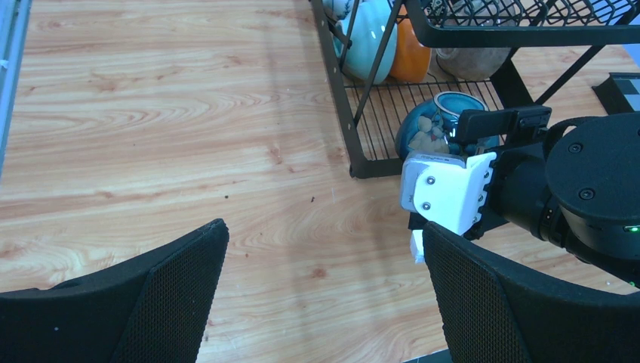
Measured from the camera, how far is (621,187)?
148 mm

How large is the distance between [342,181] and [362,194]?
3.3 cm

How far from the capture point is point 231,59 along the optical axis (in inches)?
20.07

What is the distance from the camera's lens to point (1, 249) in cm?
34.7

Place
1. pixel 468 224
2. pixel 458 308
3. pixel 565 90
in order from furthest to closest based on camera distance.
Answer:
pixel 565 90 > pixel 468 224 > pixel 458 308

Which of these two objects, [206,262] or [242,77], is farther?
[242,77]

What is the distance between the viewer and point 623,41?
11.31 inches

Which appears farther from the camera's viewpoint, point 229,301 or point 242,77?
point 242,77

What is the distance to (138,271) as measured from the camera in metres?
0.085

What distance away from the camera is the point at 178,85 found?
1.552 feet

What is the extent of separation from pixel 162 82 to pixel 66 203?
205 mm

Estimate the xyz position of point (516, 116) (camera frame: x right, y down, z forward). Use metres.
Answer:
(0.156, -0.056, 0.265)

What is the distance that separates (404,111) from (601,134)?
36.8 cm

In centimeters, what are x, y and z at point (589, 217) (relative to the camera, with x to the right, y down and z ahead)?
(12.6, 1.6, 15.4)

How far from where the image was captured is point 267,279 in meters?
0.377

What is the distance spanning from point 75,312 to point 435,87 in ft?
1.889

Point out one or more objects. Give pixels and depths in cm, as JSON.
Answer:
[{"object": "rack", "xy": [340, 106], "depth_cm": 46.6}]

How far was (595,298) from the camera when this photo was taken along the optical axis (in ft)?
0.207
